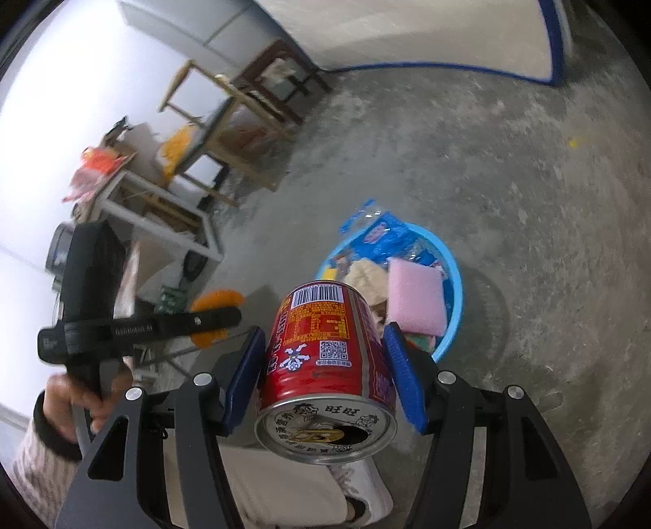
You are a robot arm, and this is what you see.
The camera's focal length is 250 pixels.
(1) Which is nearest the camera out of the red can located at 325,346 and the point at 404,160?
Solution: The red can located at 325,346 is the nearer one.
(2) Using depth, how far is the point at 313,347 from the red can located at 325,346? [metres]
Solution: About 0.005 metres.
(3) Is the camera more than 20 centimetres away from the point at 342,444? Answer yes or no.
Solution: No
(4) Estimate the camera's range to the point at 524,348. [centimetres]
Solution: The depth is 33.5 centimetres.
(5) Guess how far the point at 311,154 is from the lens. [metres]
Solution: 1.004 metres, roughly.
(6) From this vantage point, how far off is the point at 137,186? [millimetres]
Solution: 1349 millimetres, roughly.
